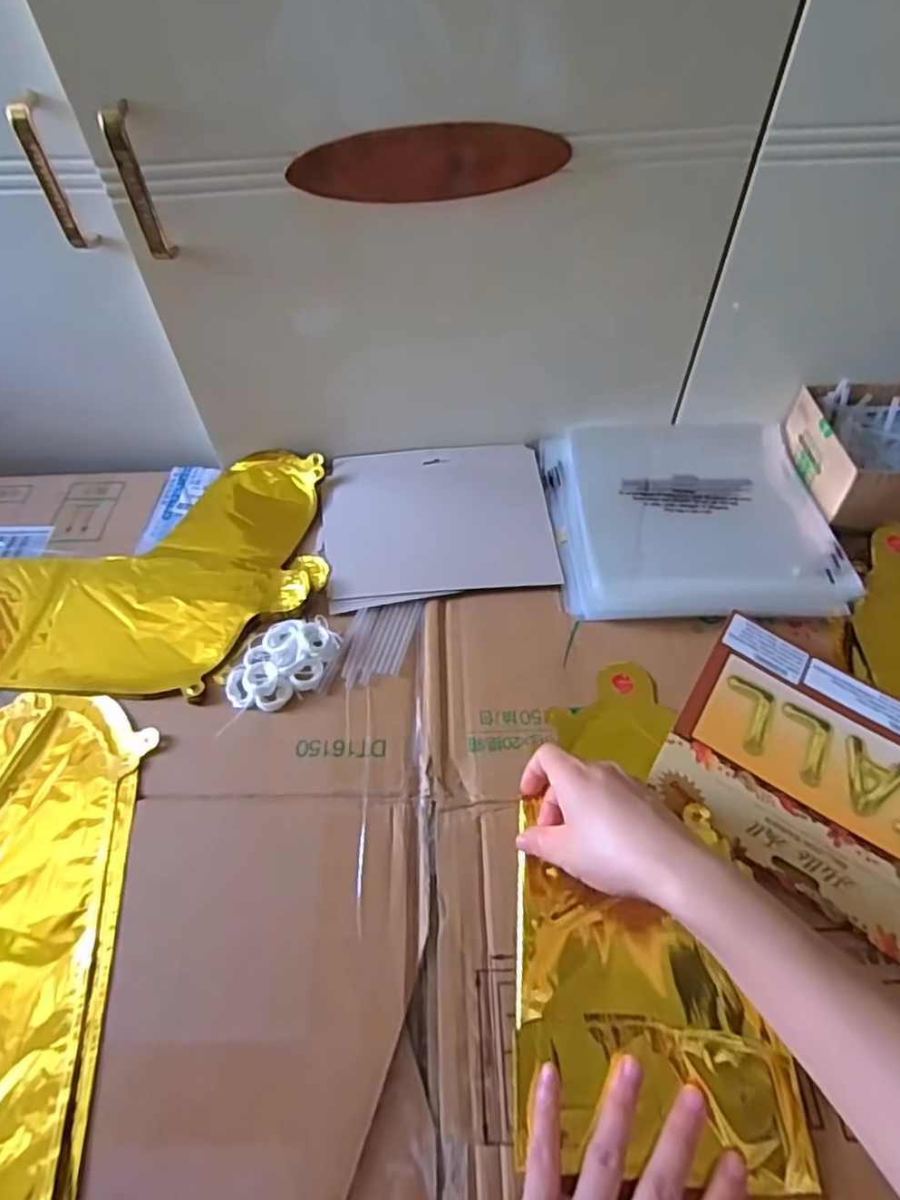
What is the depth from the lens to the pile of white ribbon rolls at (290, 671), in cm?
49.3
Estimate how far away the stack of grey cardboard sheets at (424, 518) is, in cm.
59.1
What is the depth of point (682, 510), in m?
0.565
